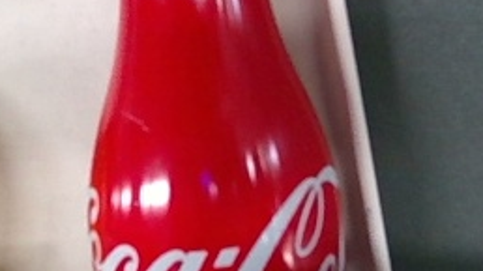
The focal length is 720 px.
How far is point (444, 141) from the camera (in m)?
0.16
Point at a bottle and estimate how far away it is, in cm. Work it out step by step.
Pixel: (216, 228)
Opposite edges: (93, 165), (328, 153)
Size in the image = sqrt((328 - 93)^2 + (165 - 153)^2) = 235 px
True size ≈ 4.5 cm
Depth = focal length * true size / size in the image = 720 * 4.5 / 235 = 13.8 cm
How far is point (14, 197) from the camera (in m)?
0.20
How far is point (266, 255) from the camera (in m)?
0.13
